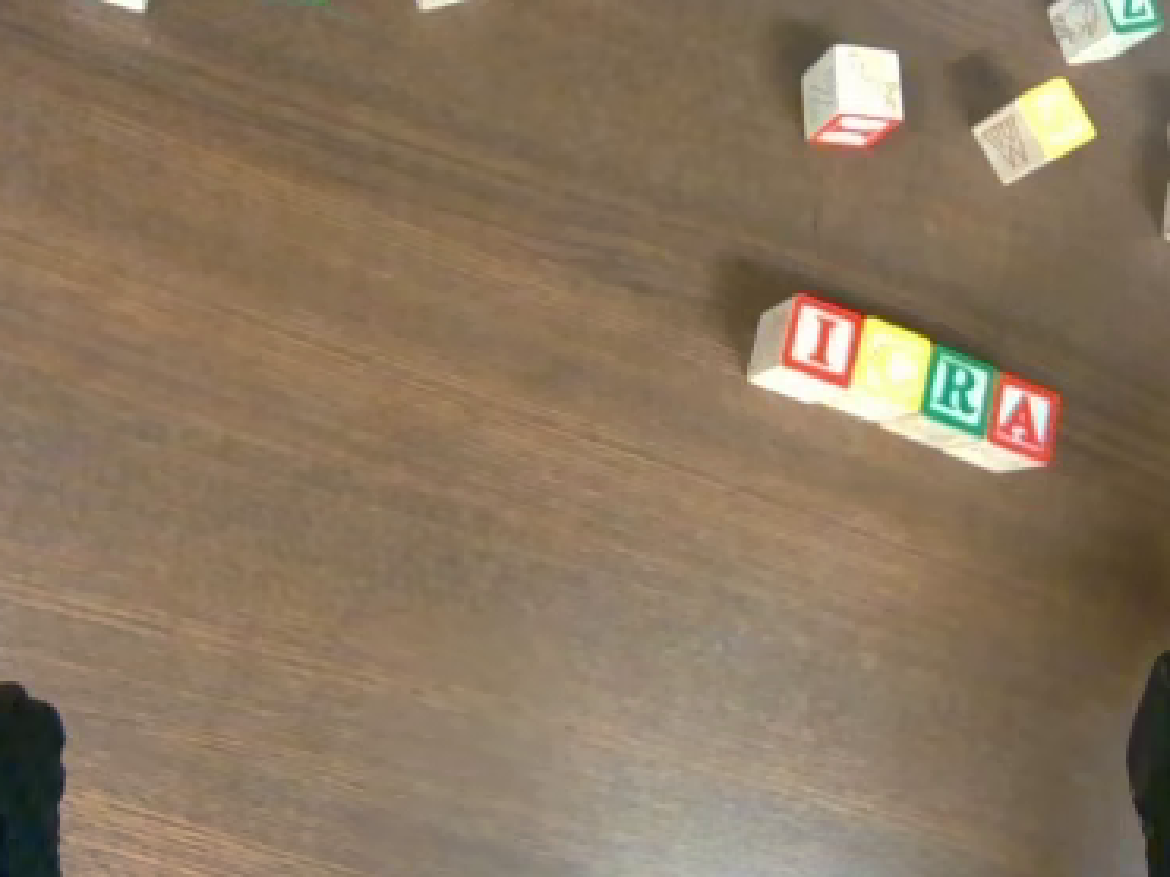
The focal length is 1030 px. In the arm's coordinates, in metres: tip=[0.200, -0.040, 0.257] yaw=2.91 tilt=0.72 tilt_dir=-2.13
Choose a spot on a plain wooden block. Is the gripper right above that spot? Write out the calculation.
Plain wooden block: at (856, 115)
Where the gripper would land: (350, 634)
Error right in the image ≈ 0.190 m
Error up in the image ≈ 0.205 m
Image right, in the arm's axes = (cos(yaw), sin(yaw)) = (cos(2.91), sin(2.91)) = (-0.973, 0.230)
Image up, in the arm's axes = (-sin(yaw), cos(yaw)) = (-0.230, -0.973)
Move = error right × image right + error up × image up = 0.190 × (-0.973, 0.230) + 0.205 × (-0.230, -0.973) = (-0.232, -0.156) m
Goal = tip + move = (0.200, -0.040) + (-0.232, -0.156) = (-0.032, -0.196) m
Length of the move = √((-0.232)² + (-0.156)²) = 0.280 m
Lined up (within 0.02 m)? 0.280 ≥ 0.02, so no
